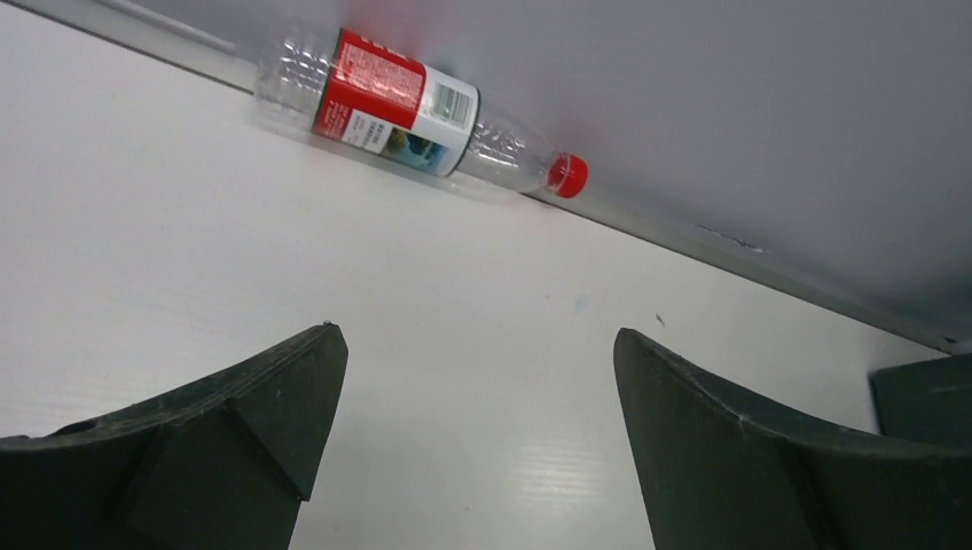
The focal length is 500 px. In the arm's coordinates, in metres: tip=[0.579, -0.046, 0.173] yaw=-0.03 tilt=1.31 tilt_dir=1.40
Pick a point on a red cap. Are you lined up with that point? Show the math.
Red cap: at (569, 171)
Spot straight below the gripper: (351, 403)
Offset right in the image: about 0.127 m
Offset up in the image: about 0.171 m
Image right, in the arm's axes = (cos(yaw), sin(yaw)) = (cos(-0.03), sin(-0.03)) = (1.000, -0.030)
Image up, in the arm's axes = (-sin(yaw), cos(yaw)) = (0.030, 1.000)
Move = offset right * image right + offset up * image up = 0.127 * (1.000, -0.030) + 0.171 * (0.030, 1.000) = (0.132, 0.167) m
Goal = tip + move = (0.579, -0.046) + (0.132, 0.167) = (0.711, 0.121) m
Length of the move = sqrt(0.132^2 + 0.167^2) = 0.213 m
Lined up (within 0.02 m)? 0.213 >= 0.02, so no
